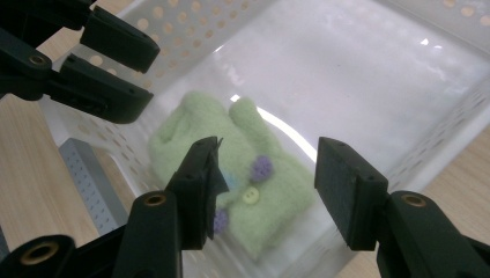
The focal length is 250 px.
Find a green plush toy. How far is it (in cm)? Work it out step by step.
Pixel: (269, 181)
Edges: (173, 111), (292, 219)
Size in the image = sqrt((292 - 173)**2 + (219 - 111)**2) = 161 px
Physical size ~ 11.0 cm
Depth = focal length * physical size / size in the image = 250 * 11.0 / 161 = 17.1 cm
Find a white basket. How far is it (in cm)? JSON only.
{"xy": [366, 70], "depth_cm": 21.8}
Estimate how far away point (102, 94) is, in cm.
12.1
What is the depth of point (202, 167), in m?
0.08
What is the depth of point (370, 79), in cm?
21.4
